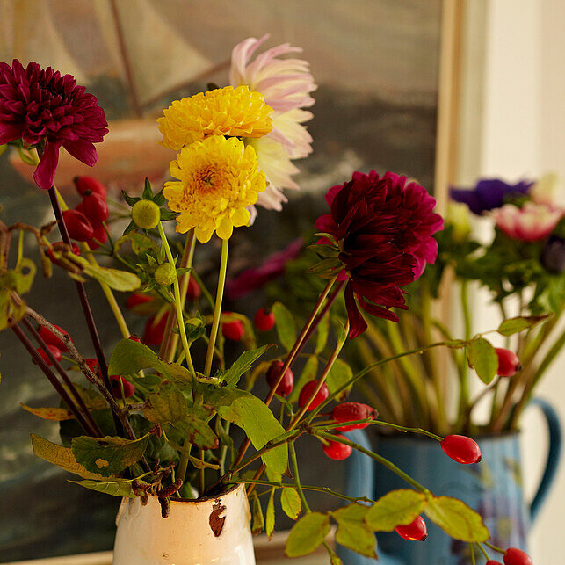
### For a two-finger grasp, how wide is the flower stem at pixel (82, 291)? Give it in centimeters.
0.4

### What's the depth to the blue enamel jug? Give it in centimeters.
127.3

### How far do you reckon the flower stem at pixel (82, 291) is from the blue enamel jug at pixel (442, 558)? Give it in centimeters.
47.2

